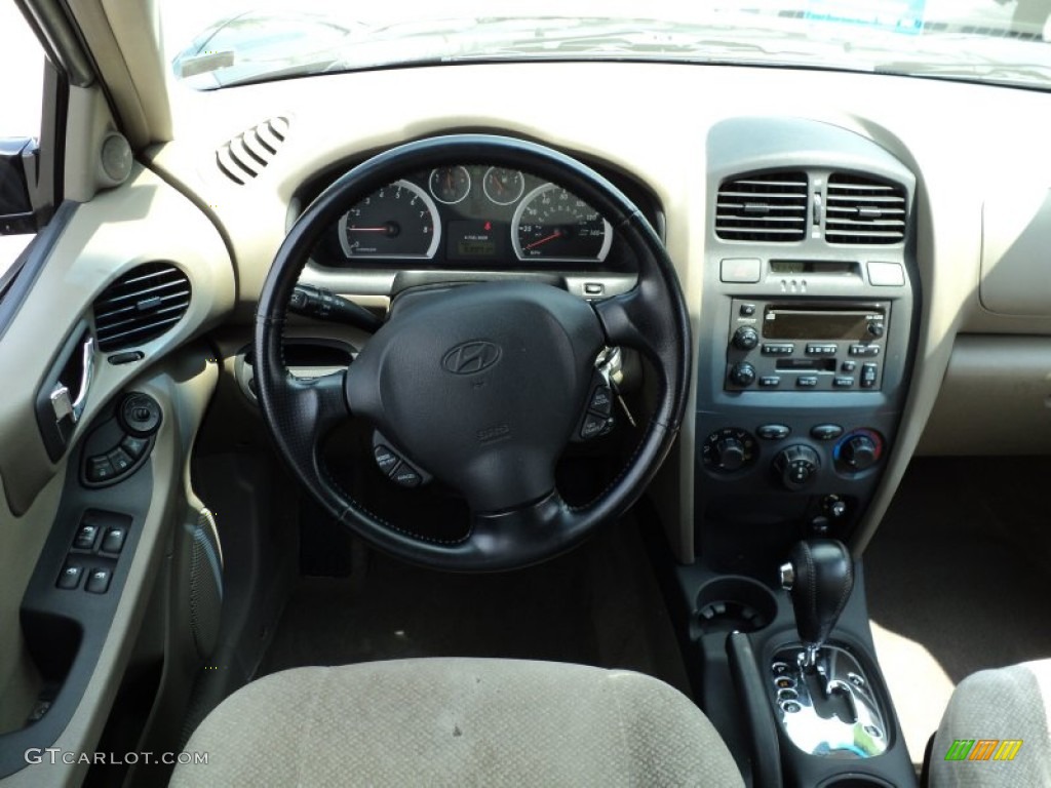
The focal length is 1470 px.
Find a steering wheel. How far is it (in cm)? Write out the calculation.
Location: (478, 375)
Endpoints: (264, 415), (687, 333)
Size in pixels = √((687 − 264)² + (415 − 333)²) = 431 px
True size ≈ 39.2 cm
Depth = focal length × true size / size in pixels = 1470 × 39.2 / 431 = 133.7 cm
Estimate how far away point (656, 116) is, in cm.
156.3
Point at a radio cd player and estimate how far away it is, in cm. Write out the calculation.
Location: (806, 345)
Endpoints: (729, 347), (884, 343)
Size in pixels = √((884 − 729)² + (347 − 343)²) = 155 px
True size ≈ 16.7 cm
Depth = focal length × true size / size in pixels = 1470 × 16.7 / 155 = 158.4 cm
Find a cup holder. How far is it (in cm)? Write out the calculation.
Location: (735, 605)
Endpoints: (697, 607), (777, 603)
Size in pixels = √((777 − 697)² + (607 − 603)²) = 80 px
True size ≈ 9.3 cm
Depth = focal length × true size / size in pixels = 1470 × 9.3 / 80 = 170.9 cm
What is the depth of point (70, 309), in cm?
135.2
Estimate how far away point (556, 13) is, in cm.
170.0
